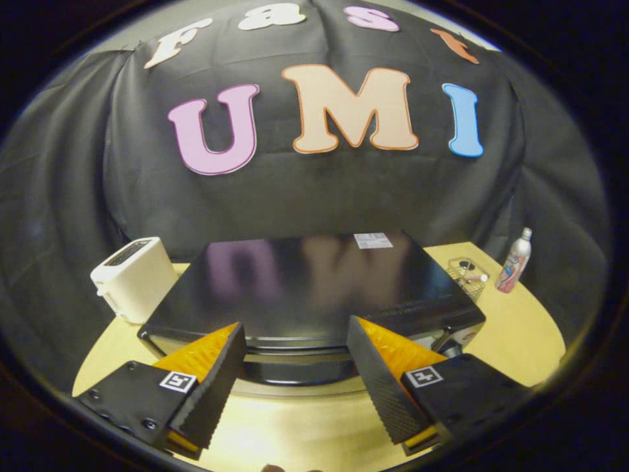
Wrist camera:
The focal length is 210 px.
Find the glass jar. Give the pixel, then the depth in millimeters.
glass jar not found
